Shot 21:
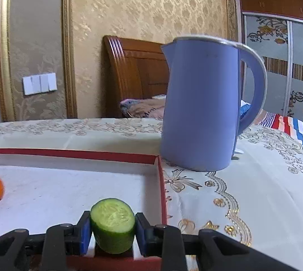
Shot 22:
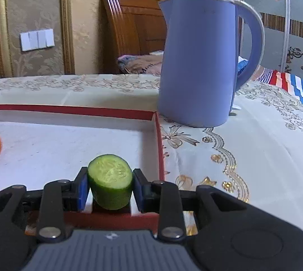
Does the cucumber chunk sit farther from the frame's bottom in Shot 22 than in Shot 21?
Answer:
Yes.
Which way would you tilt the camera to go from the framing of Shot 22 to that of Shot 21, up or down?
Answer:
Up.
